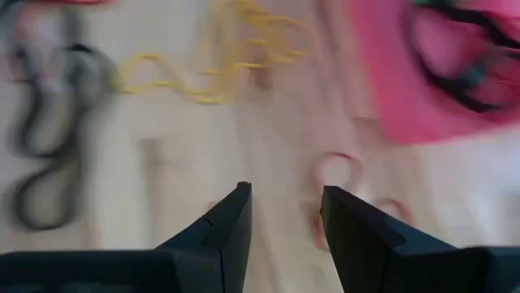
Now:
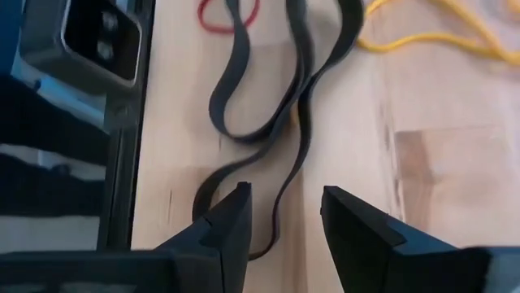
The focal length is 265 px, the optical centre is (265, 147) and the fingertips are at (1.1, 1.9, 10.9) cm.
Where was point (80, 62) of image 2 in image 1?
out of view
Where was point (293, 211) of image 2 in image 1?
[82, 199]
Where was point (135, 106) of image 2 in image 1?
out of view
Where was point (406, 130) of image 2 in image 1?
[144, 138]
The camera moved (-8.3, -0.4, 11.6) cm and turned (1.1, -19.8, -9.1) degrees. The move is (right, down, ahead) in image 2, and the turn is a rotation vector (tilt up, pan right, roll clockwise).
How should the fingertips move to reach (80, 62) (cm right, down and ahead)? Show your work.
In image 1: out of view, so can't triangulate
Depth by eye ≈ 11.9 cm
Right of the camera = (x - centre x) * depth / focal length = (80 - 265) * 11.9 / 265 = -8.3 cm
Down from the camera = (y - centre y) * depth / focal length = (62 - 147) * 11.9 / 265 = -3.8 cm
From the fingertips = (right, down, depth) - fingertips = (-8.3, -3.8, 11.9) - (1.1, 1.9, 10.9) = (-9.4, -5.7, 1.0) cm
Between the fingers? no
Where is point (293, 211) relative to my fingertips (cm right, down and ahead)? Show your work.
In image 1: (82, 199)
Lens distortion: small
Without the rotation = (82, 199) rotated by (-1.1, 19.8, 9.1) degrees = (189, 177)
Disparity in x = 189 - 293 = -104 px
Pixels from centre = 189 - 265 = -76 px
Depth = (focal length * move right - pixels from centre * move ahead) / disparity = (265 * (-8.3) - (-76) * 11.6) / (-104) = (-2199.5 - (-881.6)) / (-104) = -1317.9 / (-104) = 12.7 cm
Right of the camera = (x - centre x) * depth / focal length = (293 - 265) * 12.7 / 265 = 1.3 cm
Down from the camera = (y - centre y) * depth / focal length = (211 - 147) * 12.7 / 265 = 3.1 cm
From the fingertips = (right, down, depth) - fingertips = (1.3, 3.1, 12.7) - (1.1, 1.9, 10.9) = (0.2, 1.2, 1.8) cm
Between the fingers? no
